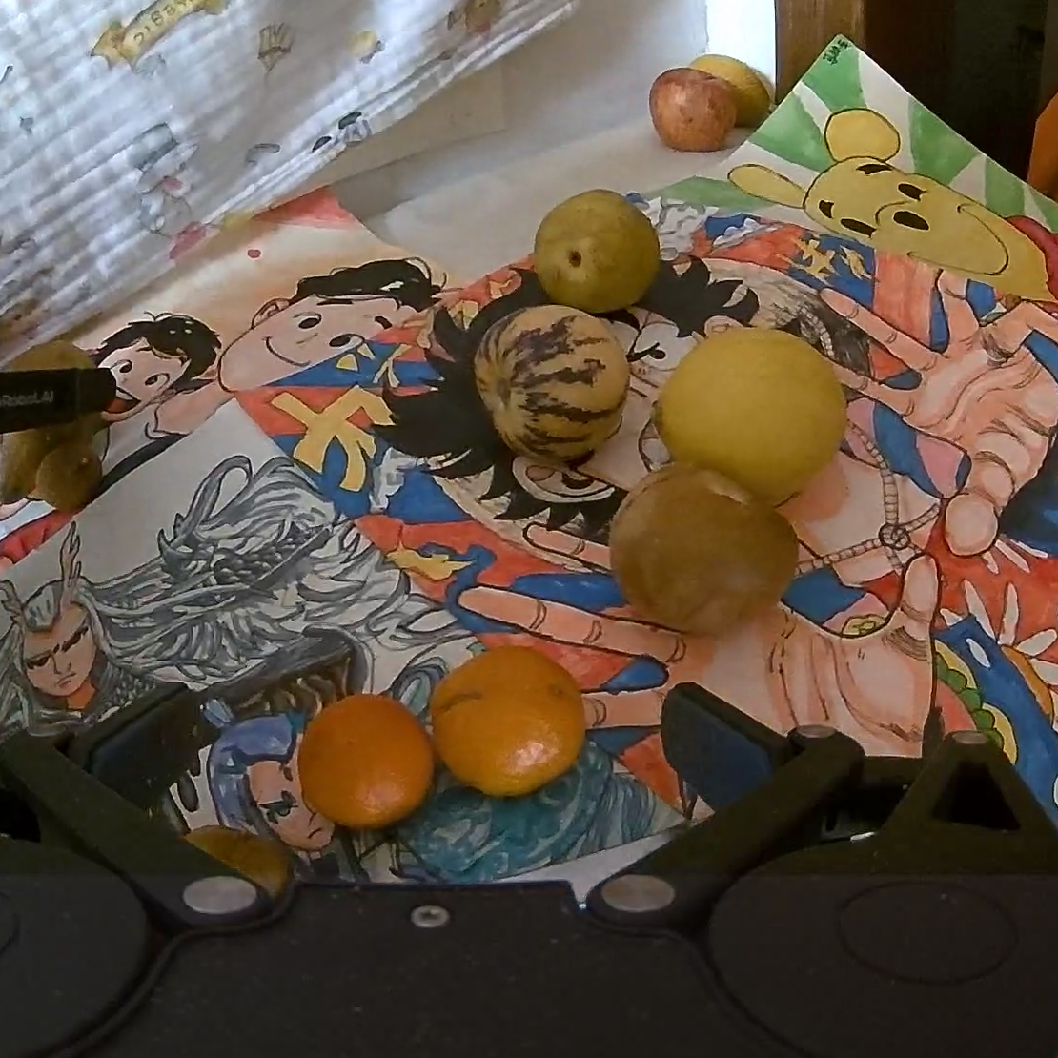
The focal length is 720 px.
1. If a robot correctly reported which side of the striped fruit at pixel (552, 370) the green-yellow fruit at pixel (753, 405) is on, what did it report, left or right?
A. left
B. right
B.
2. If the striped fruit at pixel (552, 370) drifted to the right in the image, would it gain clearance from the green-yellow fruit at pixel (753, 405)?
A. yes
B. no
B.
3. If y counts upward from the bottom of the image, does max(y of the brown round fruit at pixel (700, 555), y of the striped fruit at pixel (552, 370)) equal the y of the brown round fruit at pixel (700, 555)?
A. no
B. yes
A.
